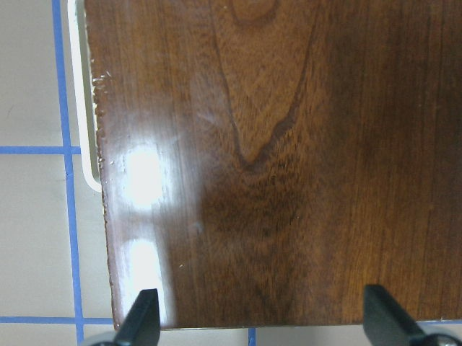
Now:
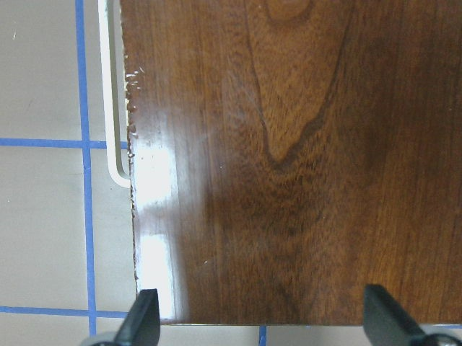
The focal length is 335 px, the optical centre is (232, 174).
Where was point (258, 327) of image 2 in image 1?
[246, 329]
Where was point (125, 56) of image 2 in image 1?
[91, 60]
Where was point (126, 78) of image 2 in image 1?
[93, 82]
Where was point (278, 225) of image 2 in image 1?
[252, 226]
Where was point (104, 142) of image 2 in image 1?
hidden
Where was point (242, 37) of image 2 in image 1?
[208, 38]
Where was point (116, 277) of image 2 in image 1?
[102, 284]
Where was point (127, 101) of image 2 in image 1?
[95, 105]
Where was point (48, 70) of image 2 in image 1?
[26, 76]
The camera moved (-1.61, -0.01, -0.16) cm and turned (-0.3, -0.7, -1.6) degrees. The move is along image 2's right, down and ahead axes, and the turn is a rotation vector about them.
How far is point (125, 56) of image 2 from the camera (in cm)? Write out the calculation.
Same point in image 1: (91, 60)
Lens distortion: small
Without the rotation = (91, 60) rotated by (0.3, 0.7, 1.6) degrees = (99, 55)
Disparity in x = 99 - 125 = -26 px
Pixels from centre = 99 - 232 = -133 px
Depth = (focal length * move right - pixels from centre * move ahead) / disparity = (335 * (-1.61) - (-133) * (-0.16)) / (-26) = (-539.35 - 21.28) / (-26) = -560.63 / (-26) = 21.6 cm
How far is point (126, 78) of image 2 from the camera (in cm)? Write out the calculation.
Same point in image 1: (93, 82)
Lens distortion: small
Without the rotation = (93, 82) rotated by (0.3, 0.7, 1.6) degrees = (100, 77)
Disparity in x = 100 - 126 = -26 px
Pixels from centre = 100 - 232 = -132 px
Depth = (focal length * move right - pixels from centre * move ahead) / disparity = (335 * (-1.61) - (-132) * (-0.16)) / (-26) = (-539.35 - 21.12) / (-26) = -560.47 / (-26) = 21.6 cm
